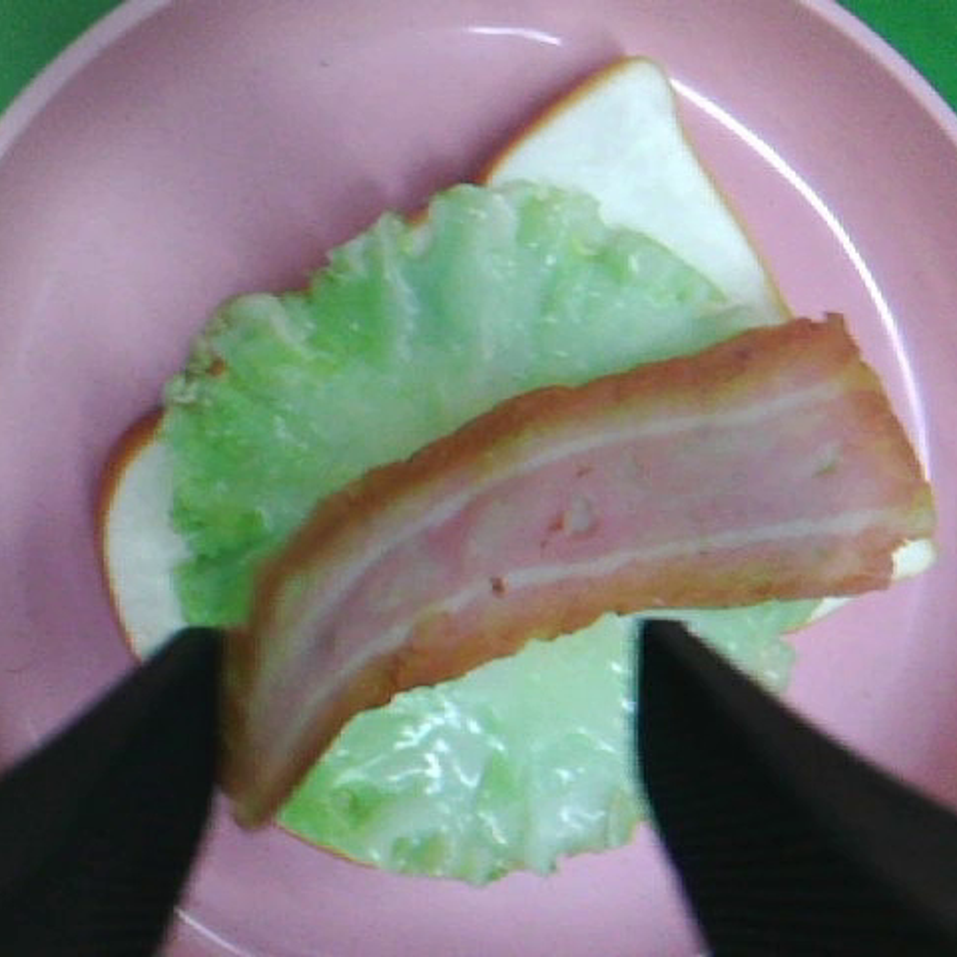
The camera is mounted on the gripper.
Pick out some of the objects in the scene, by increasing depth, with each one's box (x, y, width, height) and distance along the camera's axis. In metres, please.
1. bacon slice: [223, 317, 710, 508], 0.147 m
2. green lettuce leaf: [163, 183, 650, 698], 0.163 m
3. white bread slice: [102, 58, 831, 598], 0.170 m

